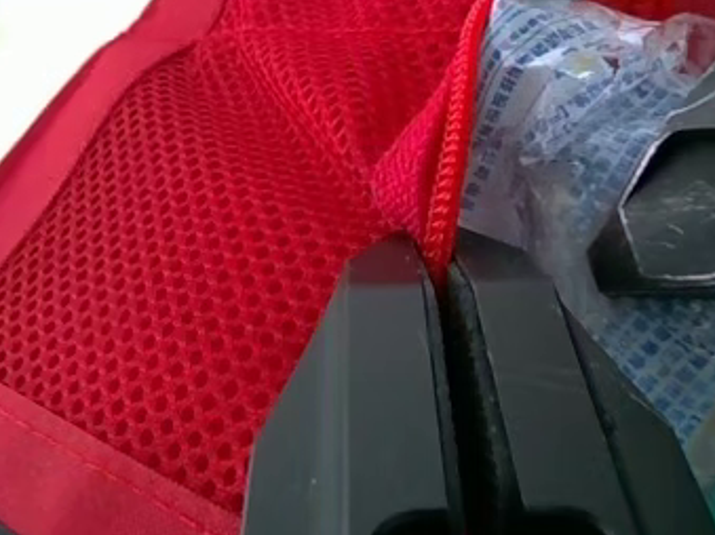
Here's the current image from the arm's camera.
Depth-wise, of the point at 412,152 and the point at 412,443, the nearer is the point at 412,443.
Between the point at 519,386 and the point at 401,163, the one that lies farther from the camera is the point at 401,163.
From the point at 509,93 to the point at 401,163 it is 18 millimetres.
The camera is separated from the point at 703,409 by 100 millimetres.
